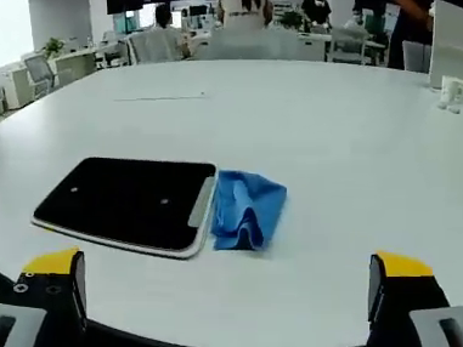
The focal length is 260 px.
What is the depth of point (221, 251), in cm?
22.4
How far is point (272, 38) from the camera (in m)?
1.224
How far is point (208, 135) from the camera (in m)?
0.456
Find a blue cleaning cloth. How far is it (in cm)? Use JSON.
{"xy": [238, 220], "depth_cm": 23.7}
